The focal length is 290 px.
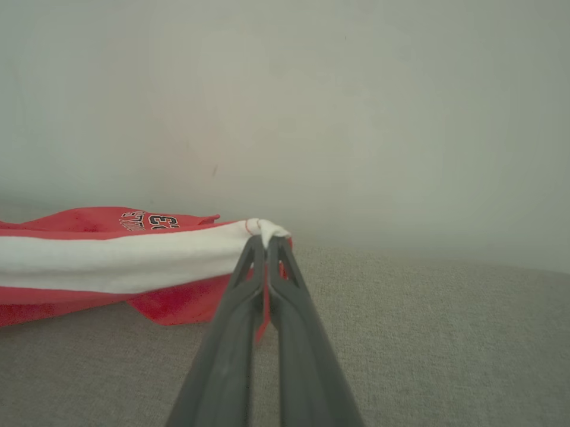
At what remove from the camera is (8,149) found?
1.581 feet

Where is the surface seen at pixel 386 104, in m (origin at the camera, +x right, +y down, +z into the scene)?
(0.114, -0.122, 0.334)

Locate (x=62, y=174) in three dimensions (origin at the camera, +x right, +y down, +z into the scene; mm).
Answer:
(-382, -68, 488)

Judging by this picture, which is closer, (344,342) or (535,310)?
(344,342)

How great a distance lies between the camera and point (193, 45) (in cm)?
33.9

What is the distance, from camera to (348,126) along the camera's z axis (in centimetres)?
35.5

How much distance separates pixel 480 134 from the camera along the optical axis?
1.082ft

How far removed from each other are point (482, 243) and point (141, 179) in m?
0.516

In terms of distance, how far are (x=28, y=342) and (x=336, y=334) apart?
0.733 ft

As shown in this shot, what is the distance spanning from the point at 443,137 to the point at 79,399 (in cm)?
40.9

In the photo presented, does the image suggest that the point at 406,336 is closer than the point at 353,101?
Yes

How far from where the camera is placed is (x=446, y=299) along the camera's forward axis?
23.0cm

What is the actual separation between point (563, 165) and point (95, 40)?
57.1 cm

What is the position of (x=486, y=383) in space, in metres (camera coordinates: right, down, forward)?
(0.129, 0.108, 0.174)

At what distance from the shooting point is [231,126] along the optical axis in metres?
0.384

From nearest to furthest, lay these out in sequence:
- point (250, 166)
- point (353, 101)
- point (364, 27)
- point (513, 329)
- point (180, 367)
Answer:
1. point (180, 367)
2. point (513, 329)
3. point (364, 27)
4. point (353, 101)
5. point (250, 166)

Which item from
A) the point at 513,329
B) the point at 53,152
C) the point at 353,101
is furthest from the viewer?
the point at 53,152

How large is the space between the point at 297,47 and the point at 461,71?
0.170 meters

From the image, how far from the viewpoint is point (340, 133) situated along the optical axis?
14.23 inches

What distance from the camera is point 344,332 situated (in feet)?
0.667

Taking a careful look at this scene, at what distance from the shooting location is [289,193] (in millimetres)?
421

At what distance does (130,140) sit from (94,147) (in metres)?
0.071

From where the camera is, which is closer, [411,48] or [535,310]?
[535,310]
